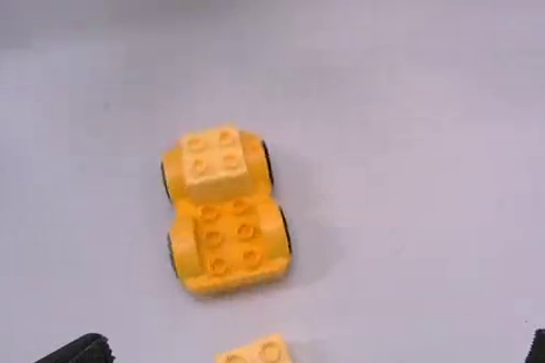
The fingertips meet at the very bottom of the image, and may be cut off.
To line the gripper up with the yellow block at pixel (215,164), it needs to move 2 inches to the left.
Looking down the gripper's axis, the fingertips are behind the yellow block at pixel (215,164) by 6 inches.
